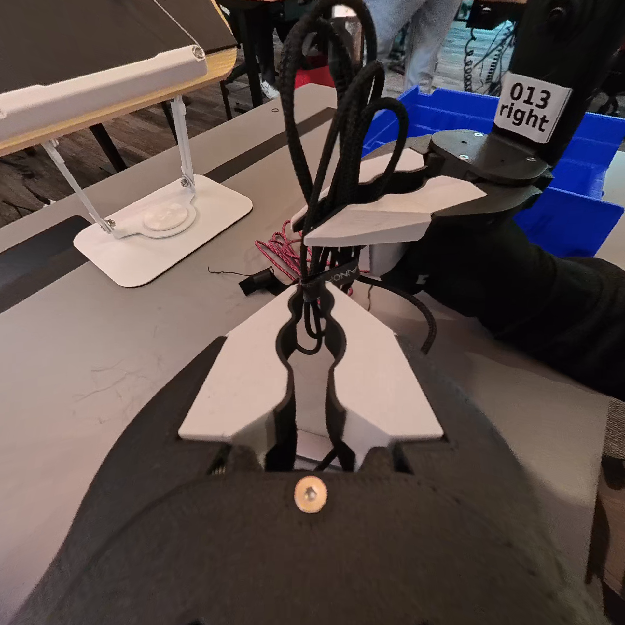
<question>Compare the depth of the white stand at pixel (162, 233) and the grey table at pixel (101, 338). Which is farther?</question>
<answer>The white stand, it's more distant.</answer>
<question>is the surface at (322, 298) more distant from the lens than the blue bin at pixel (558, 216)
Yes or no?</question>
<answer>No</answer>
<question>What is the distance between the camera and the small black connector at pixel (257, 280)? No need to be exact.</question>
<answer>31 centimetres.</answer>
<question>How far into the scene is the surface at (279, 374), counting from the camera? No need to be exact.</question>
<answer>Its depth is about 8 centimetres.</answer>
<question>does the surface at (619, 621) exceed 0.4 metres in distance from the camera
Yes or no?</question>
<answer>No</answer>
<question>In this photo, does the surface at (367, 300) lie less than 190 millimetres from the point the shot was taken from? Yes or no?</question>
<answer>No</answer>
